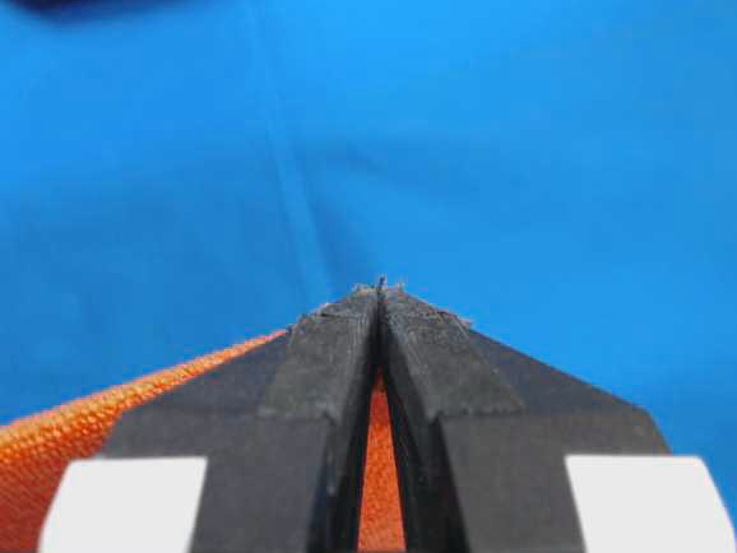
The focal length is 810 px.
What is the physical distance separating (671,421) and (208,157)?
244 mm

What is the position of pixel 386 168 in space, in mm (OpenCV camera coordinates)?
(9, -51, 384)

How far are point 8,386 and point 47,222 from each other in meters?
0.086

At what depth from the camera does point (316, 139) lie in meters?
0.398

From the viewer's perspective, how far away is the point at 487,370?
96mm

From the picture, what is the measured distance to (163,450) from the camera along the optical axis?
0.243 feet

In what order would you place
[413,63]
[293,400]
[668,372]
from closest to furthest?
[293,400], [668,372], [413,63]

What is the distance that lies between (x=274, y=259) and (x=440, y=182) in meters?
0.084

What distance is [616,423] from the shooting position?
0.253 feet

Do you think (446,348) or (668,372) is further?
(668,372)

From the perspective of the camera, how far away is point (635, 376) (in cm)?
31.8

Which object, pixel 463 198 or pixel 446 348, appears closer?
pixel 446 348

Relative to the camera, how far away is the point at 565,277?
344 mm

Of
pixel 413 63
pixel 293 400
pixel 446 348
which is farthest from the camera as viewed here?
pixel 413 63

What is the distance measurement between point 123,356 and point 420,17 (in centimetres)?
23.0

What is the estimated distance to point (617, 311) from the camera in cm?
33.2

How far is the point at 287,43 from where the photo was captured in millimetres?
431

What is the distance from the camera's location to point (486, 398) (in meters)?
0.086

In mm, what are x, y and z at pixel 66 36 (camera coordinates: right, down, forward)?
(-172, -137, 459)

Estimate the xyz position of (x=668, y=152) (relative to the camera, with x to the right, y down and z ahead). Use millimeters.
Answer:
(135, -56, 367)

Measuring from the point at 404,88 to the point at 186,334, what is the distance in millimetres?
163

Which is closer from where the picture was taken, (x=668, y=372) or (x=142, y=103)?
(x=668, y=372)

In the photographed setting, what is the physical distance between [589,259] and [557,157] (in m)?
0.055
